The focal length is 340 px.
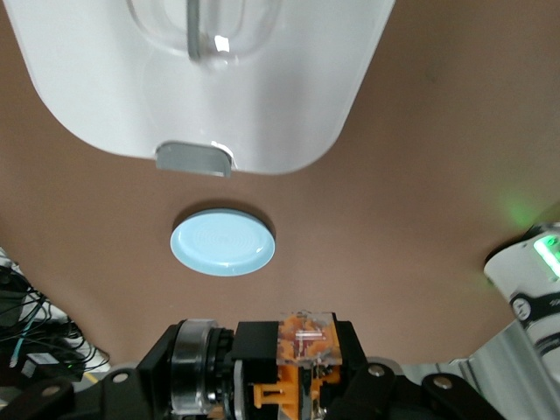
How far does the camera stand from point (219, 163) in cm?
30.6

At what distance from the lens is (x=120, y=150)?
0.968 ft

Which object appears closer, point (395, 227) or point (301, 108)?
point (301, 108)

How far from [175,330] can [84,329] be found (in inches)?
35.88

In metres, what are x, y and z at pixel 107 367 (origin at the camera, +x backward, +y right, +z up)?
(-1.040, -0.542, -0.483)

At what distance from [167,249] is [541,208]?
696 mm

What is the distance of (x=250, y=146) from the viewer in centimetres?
30.1

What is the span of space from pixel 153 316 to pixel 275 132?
71.1 centimetres

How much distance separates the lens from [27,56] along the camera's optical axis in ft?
0.774

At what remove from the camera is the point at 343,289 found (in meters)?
0.786

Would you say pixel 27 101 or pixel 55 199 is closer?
pixel 27 101

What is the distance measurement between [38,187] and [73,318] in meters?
0.456

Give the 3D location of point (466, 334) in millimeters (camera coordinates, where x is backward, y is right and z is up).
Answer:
(-1033, 569, -380)

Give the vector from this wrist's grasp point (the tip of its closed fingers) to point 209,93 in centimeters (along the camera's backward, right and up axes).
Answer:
(-9.8, -4.5, 15.1)

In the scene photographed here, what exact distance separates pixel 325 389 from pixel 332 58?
0.220m

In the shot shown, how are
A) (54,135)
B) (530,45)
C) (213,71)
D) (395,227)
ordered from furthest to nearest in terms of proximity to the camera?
(395,227) → (54,135) → (530,45) → (213,71)

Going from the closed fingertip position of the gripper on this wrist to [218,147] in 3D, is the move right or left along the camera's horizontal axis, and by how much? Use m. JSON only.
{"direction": "left", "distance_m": 0.045}

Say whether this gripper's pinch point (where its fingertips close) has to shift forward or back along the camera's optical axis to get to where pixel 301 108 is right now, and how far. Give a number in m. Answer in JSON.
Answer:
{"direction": "forward", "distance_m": 0.113}

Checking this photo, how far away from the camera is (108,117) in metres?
0.272

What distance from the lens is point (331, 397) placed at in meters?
0.119

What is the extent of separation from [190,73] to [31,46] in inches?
4.19

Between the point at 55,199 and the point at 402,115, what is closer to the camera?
the point at 402,115

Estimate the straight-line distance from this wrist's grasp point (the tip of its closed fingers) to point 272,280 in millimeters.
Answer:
586

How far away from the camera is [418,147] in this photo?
495 millimetres

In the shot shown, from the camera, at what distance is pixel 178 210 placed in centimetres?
57.1

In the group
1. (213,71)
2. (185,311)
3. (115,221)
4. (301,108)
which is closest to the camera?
(213,71)

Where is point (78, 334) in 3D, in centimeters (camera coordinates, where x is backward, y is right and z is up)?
(-87.9, -53.3, -32.3)
